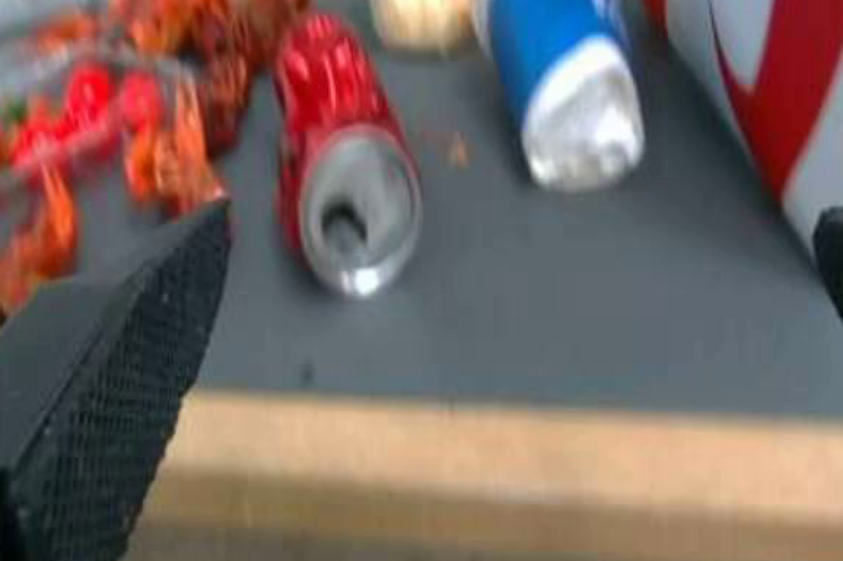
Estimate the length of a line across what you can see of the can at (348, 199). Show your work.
Actual span: about 13.2 cm
Edge pixels: (345, 24), (351, 297)
Span in the image = sqrt((351 - 345)^2 + (297 - 24)^2) = 273 px
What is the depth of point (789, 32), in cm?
30.3
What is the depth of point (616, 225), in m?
0.332
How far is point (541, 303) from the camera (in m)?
0.295
